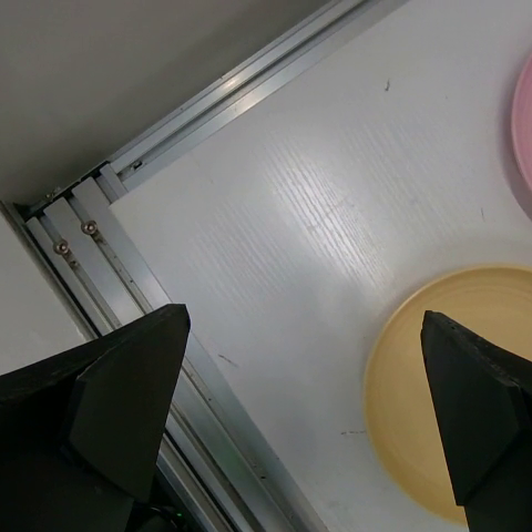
If a hand at the photo's centre retreats from the metal rail at (131, 288), does it go left or right?
Answer:
Right
Measuring the metal rail at (131, 288)'s sideways offset from the gripper along the camera's left-to-right axis, is it positive or negative?
Answer:
Negative
